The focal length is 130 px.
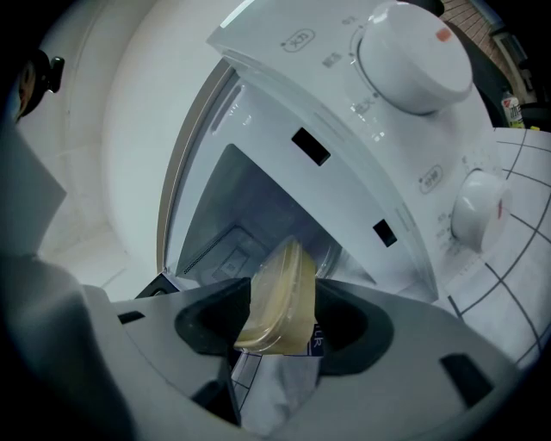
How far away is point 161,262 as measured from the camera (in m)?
0.188

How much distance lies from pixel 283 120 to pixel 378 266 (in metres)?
0.130

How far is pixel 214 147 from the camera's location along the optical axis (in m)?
0.083

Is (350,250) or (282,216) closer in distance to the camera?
(350,250)

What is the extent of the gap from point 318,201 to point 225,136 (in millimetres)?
78

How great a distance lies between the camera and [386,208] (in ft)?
0.223

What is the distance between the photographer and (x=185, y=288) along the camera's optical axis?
0.702 feet

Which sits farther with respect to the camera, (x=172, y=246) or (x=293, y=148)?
(x=172, y=246)

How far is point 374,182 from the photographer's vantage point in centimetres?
6.3

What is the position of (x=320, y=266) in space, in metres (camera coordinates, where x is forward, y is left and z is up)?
(0.185, -0.065, -0.074)

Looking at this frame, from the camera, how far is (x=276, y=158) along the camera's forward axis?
77 millimetres

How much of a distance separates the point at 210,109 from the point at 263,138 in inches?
1.91

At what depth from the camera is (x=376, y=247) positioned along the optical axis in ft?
0.274

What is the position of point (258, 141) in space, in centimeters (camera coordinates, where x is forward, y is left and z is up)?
(7.5, 1.2, 4.8)

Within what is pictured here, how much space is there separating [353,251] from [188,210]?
15.5 cm

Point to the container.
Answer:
[280,297]

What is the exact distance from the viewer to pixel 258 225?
0.433 metres

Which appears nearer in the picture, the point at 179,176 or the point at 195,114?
the point at 195,114
